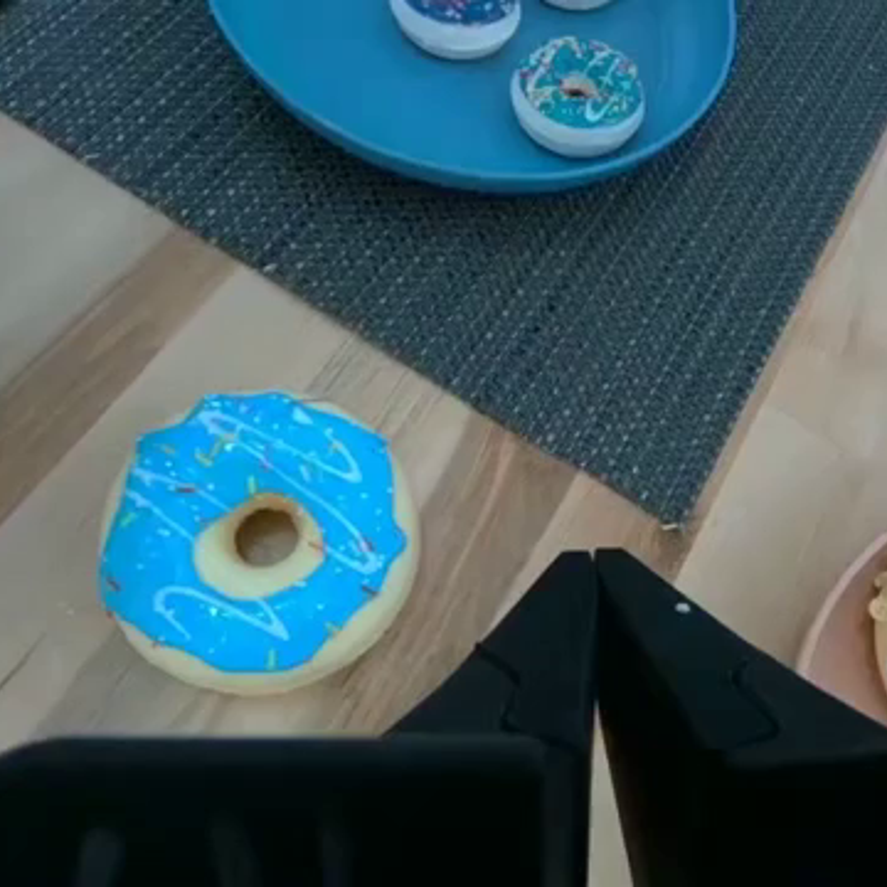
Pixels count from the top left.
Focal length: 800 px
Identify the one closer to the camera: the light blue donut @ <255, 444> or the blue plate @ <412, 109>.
Pretty sure it's the light blue donut.
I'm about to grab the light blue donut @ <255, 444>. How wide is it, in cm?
I'd estimate 7.3 centimeters.
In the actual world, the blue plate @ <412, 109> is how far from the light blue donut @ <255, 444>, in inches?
Estimated: 6.1 inches.
